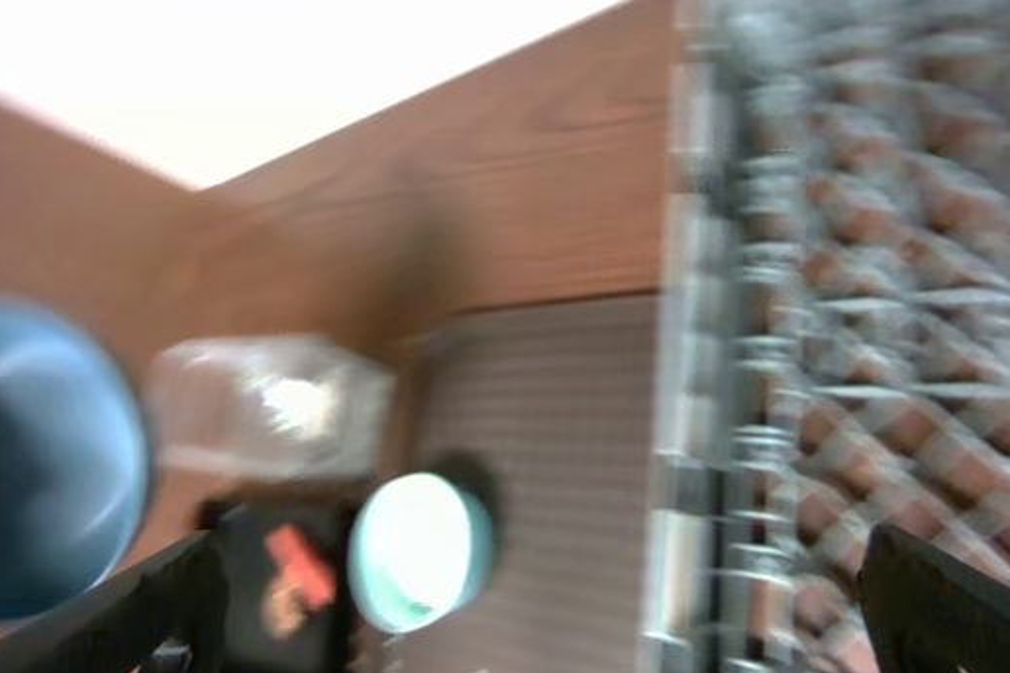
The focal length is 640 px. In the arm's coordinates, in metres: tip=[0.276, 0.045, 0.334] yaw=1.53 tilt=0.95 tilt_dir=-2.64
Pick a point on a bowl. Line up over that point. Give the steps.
Bowl: at (38, 454)
Where the gripper would land: (908, 581)
Gap right in the picture ~ -0.431 m
Gap up in the picture ~ 0.069 m
Picture right, in the arm's axes = (cos(yaw), sin(yaw)) = (cos(1.53), sin(1.53)) = (0.041, 0.999)
Picture up, in the arm's axes = (-sin(yaw), cos(yaw)) = (-0.999, 0.041)
Move = gap right * picture right + gap up * picture up = -0.431 * (0.041, 0.999) + 0.069 * (-0.999, 0.041) = (-0.087, -0.428) m
New position = tip + move = (0.276, 0.045) + (-0.087, -0.428) = (0.189, -0.383) m
Length of the move = sqrt((-0.087)**2 + (-0.428)**2) = 0.437 m
Lined up before moving (within 0.02 m)? 0.437 >= 0.02, so no
